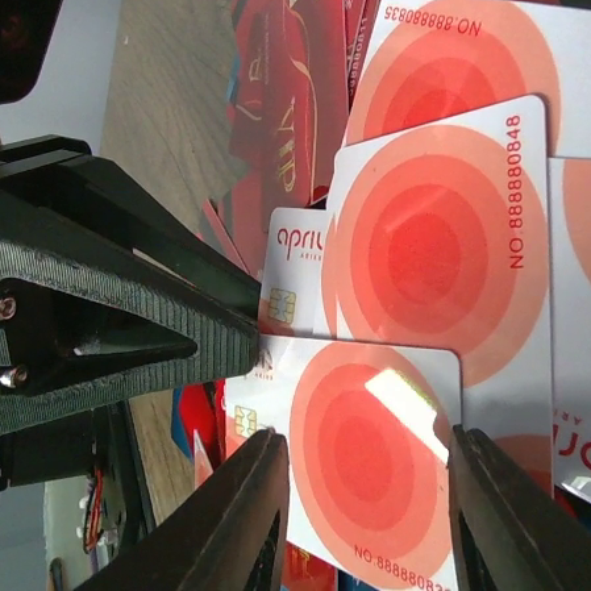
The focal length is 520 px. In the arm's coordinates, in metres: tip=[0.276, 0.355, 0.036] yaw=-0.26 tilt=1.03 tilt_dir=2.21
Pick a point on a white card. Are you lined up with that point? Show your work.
White card: pixel (377, 499)
Going straight down, the gripper lands at: (427, 450)
Gap right in the image ≈ -0.015 m
Gap up in the image ≈ -0.013 m
Image right, in the arm's axes = (cos(yaw), sin(yaw)) = (cos(-0.26), sin(-0.26)) = (0.966, -0.257)
Image up, in the arm's axes = (-sin(yaw), cos(yaw)) = (0.257, 0.966)
Move = gap right · image right + gap up · image up = -0.015 · (0.966, -0.257) + (-0.013) · (0.257, 0.966) = (-0.018, -0.009) m
Target = tip + move = (0.276, 0.355) + (-0.018, -0.009) = (0.258, 0.346) m
Distance to move = √((-0.018)² + (-0.009)²) = 0.02012 m
Lined up (within 0.02 m)? 0.02012 ≥ 0.02, so no
